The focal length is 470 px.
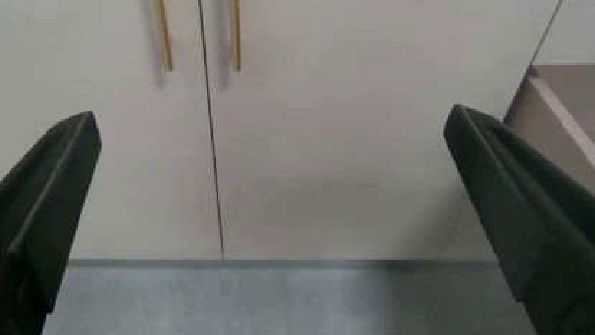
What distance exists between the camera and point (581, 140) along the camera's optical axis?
1.908 feet

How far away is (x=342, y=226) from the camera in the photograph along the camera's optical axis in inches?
33.36

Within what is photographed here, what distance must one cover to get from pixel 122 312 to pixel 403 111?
0.653 metres

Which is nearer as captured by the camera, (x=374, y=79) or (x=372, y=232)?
(x=374, y=79)

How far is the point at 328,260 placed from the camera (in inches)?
38.87

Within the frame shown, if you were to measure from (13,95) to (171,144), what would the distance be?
22.2 cm

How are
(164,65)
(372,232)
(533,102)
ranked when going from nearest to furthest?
1. (164,65)
2. (533,102)
3. (372,232)

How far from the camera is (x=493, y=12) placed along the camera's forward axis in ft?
1.826

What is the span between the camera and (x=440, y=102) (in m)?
0.652

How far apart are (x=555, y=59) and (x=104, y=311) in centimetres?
86.7

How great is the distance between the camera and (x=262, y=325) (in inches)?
35.67

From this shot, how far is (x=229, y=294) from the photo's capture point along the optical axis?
37.02 inches

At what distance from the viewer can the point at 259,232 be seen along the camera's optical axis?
2.747ft

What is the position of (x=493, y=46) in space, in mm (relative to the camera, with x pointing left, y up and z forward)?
(-239, 149, 593)

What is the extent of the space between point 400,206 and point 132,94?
0.478 metres

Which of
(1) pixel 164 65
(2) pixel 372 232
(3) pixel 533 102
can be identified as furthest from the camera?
(2) pixel 372 232

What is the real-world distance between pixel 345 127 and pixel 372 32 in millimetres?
153

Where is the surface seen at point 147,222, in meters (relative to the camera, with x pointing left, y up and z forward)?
(0.263, -0.095, 0.787)

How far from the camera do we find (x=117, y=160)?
671 mm

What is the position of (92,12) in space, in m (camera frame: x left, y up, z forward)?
(0.234, 0.178, 0.496)

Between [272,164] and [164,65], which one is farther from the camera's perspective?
[272,164]

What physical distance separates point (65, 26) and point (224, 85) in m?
0.205

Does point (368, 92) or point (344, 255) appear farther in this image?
point (344, 255)
